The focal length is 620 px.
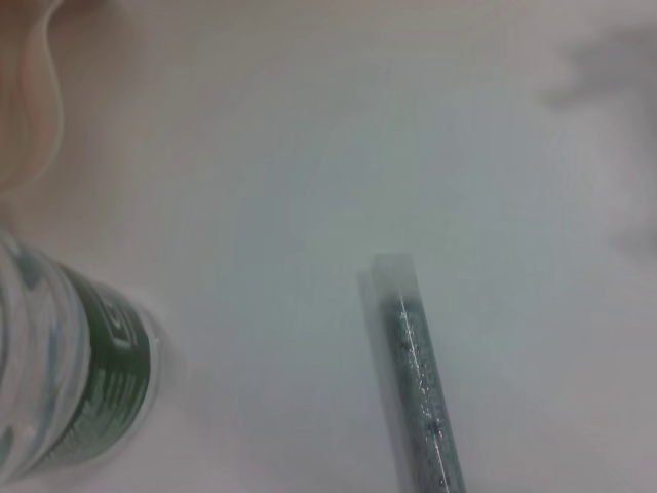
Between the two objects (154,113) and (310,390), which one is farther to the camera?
(154,113)

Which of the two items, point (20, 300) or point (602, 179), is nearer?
point (20, 300)

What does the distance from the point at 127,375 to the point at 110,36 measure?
0.148 m

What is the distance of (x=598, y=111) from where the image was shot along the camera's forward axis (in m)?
0.247

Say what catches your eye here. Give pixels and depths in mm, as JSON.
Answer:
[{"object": "grey speckled art knife", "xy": [416, 381], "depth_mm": 222}]

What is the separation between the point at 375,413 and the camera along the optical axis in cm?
22.0

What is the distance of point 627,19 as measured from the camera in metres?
0.257

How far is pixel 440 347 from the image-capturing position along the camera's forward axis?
22.5 centimetres

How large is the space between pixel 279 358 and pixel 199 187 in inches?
2.85

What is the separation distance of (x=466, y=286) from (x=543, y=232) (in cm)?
3.6

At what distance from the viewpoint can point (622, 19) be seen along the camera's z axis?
0.257 m

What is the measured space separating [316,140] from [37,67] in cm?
10.0

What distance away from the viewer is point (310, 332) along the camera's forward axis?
22.7 cm

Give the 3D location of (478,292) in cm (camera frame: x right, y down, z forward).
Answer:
(5.8, 1.6, 23.0)

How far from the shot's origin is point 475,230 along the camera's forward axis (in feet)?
0.772

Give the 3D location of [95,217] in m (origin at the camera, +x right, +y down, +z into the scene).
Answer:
(-0.085, -0.012, 0.237)

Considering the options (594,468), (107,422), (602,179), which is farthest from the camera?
(602,179)

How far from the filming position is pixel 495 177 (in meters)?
0.240
